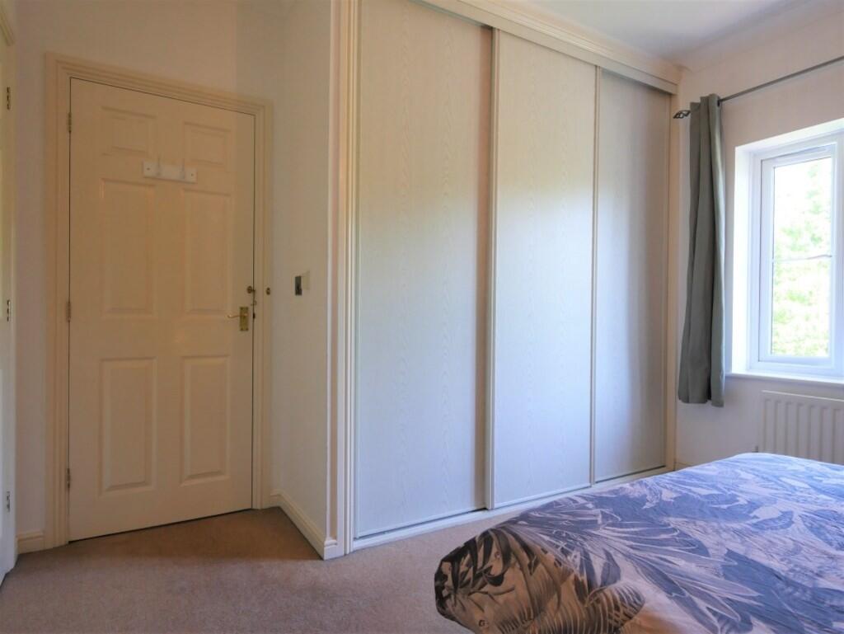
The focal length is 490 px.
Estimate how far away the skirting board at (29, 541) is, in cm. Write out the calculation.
Endpoints: (17, 543), (44, 543)
True size ≈ 11.6 cm
Size in pixels = 44 − 17 = 27 px
Distance from the camera = focal length × true size / size in pixels = 490 × 11.6 / 27 = 210.5 cm
